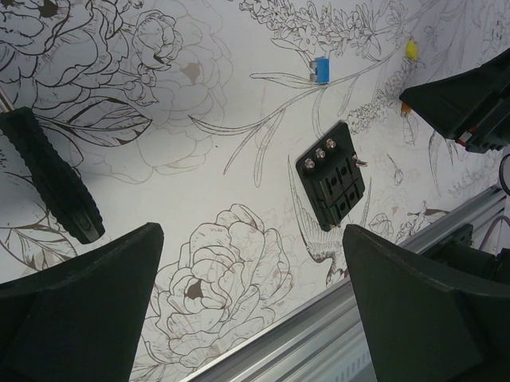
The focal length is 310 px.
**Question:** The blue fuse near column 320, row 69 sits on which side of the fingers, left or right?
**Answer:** right

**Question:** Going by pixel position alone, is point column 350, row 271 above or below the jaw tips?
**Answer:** below

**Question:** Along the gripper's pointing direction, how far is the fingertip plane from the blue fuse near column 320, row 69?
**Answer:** about 0.163m

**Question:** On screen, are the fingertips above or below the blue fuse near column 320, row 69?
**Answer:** below

